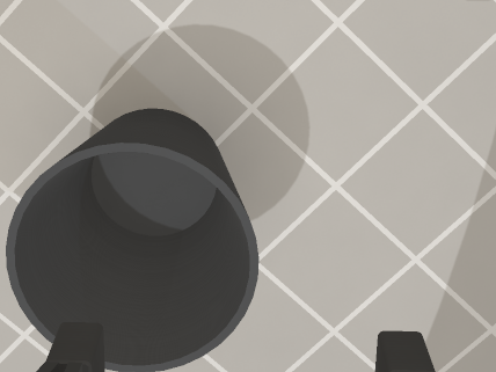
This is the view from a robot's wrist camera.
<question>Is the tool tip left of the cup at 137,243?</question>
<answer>no</answer>
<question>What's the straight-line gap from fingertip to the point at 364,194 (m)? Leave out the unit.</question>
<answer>0.197</answer>
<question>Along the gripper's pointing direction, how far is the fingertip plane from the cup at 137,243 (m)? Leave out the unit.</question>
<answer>0.172</answer>
